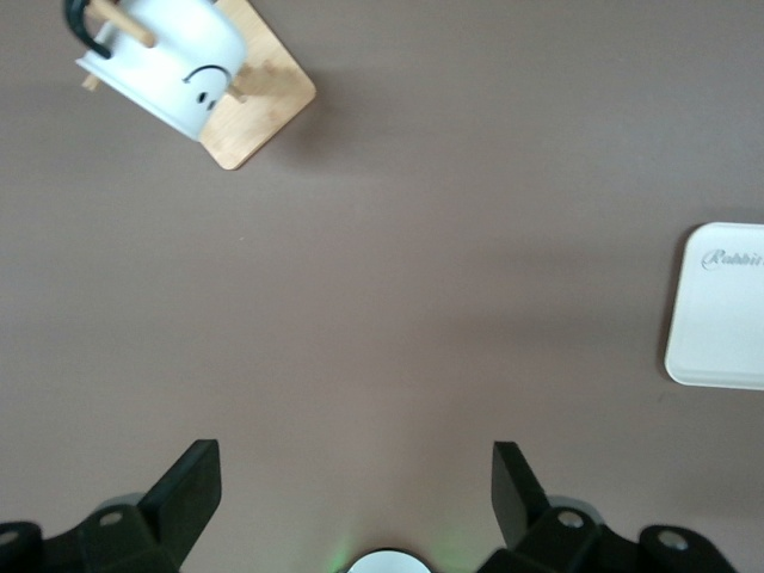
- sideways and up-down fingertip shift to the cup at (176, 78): Left 14.0 centimeters, then up 20.0 centimeters
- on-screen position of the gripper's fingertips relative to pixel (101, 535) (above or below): Above
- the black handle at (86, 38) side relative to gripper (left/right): Left
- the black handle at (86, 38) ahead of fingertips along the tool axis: 15.5 centimeters
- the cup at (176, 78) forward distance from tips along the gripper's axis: 18.2 centimeters
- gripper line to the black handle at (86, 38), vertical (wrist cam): Up 21.5 centimeters
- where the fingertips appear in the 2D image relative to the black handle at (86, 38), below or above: Below
